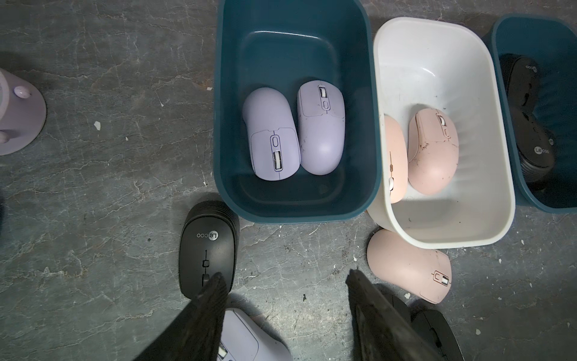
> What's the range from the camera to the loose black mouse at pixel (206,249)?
20.6 centimeters.
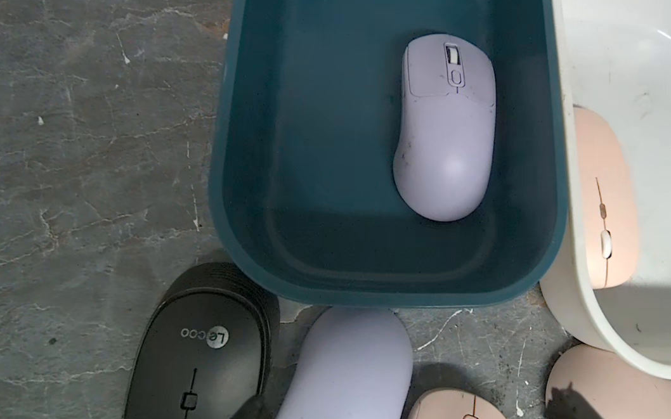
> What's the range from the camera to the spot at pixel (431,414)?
21.0 centimeters.
